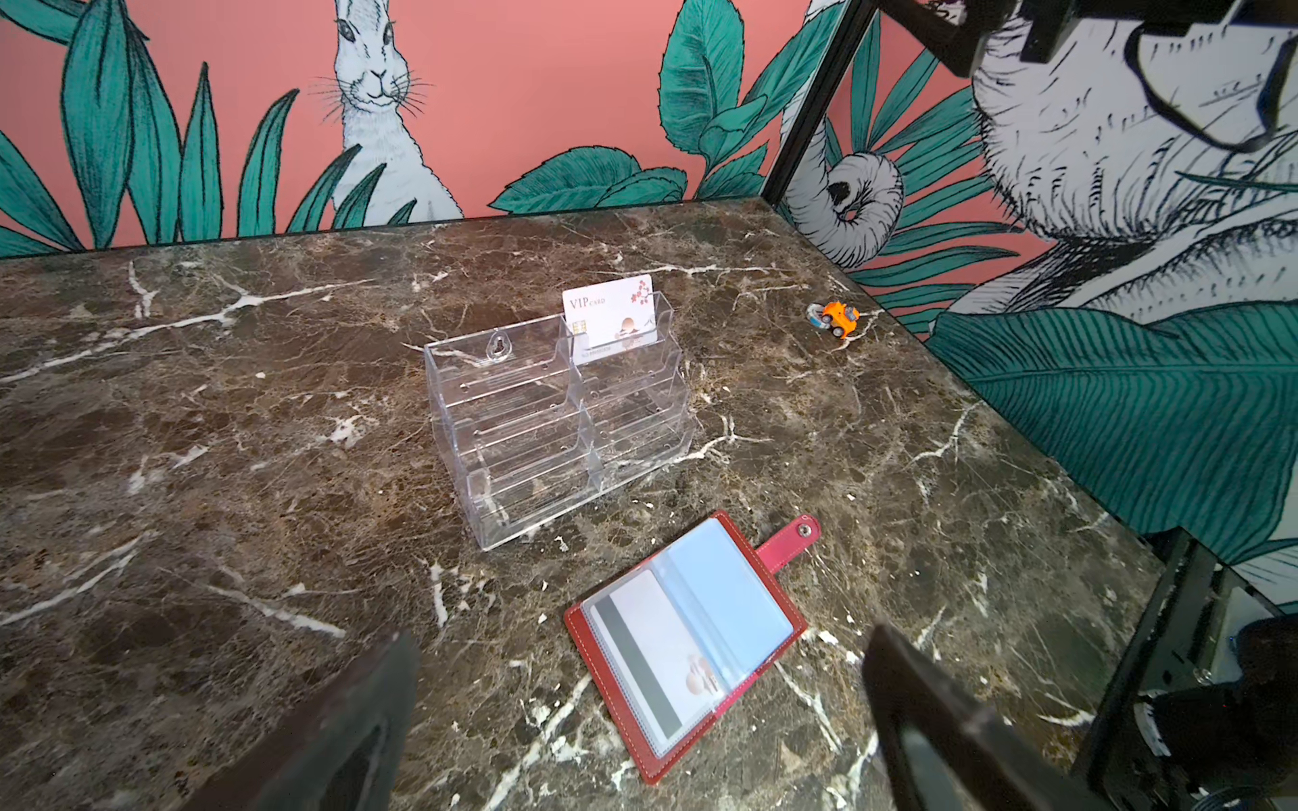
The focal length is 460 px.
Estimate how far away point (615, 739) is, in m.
0.279
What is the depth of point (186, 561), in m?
0.275
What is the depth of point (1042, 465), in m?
0.558
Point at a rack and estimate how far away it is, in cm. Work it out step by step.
Pixel: (497, 392)
Edge pixels: (541, 317), (583, 503)
Span in the image = sqrt((583 - 541)^2 + (503 - 317)^2) = 191 px
Real span ≈ 14.3 cm
Depth = focal length * real span / span in the image = 460 * 14.3 / 191 = 34.4 cm
